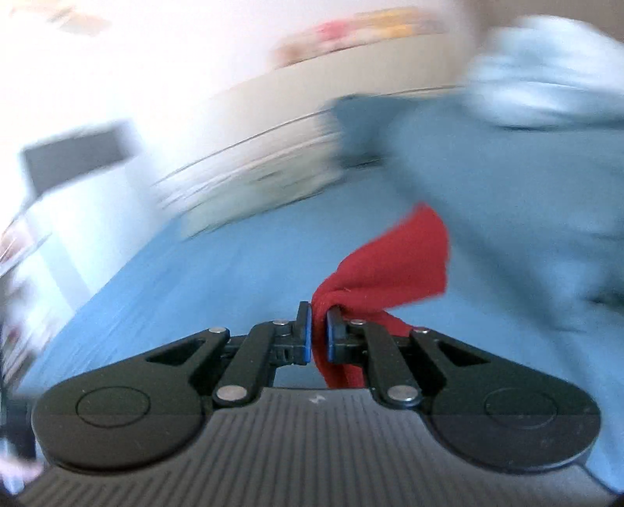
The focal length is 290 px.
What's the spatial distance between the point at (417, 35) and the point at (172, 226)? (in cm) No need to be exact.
Around 157 centimetres
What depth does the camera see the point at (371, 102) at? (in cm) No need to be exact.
Around 114 centimetres
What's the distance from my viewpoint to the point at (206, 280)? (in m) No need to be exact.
Around 0.67 metres
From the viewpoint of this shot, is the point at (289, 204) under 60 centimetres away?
No
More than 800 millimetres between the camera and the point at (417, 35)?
Yes
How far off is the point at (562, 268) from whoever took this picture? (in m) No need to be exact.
Around 0.23 metres
